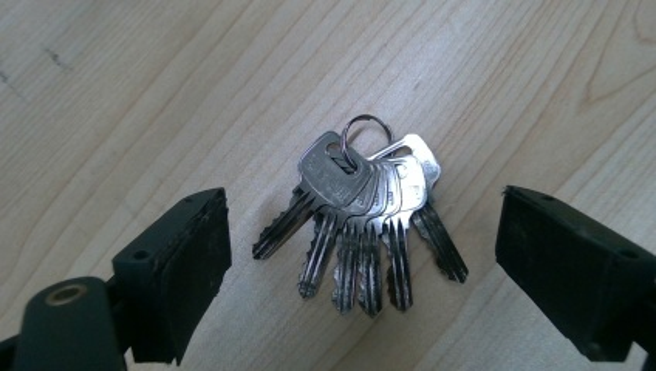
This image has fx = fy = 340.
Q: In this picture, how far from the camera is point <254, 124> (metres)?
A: I'd say 0.126 m.
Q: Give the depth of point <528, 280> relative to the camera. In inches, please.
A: Point <528, 280> sits about 3.3 in away.
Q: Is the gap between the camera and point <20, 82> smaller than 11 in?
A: Yes.
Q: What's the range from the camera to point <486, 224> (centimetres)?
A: It's roughly 11.4 cm from the lens.
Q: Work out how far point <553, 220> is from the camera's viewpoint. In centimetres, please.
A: The camera is 7.4 cm from point <553, 220>.
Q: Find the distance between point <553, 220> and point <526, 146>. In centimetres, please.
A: Close to 5.1 cm.
